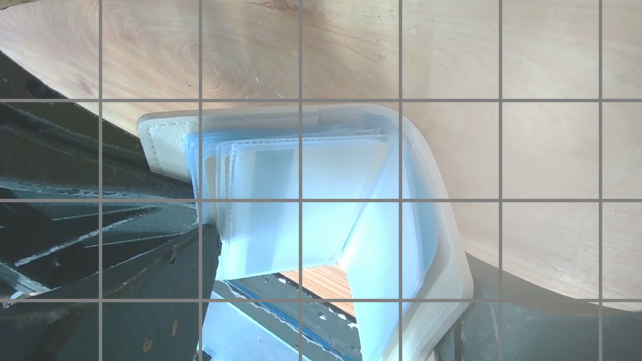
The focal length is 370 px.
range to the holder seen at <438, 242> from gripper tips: 6.0cm
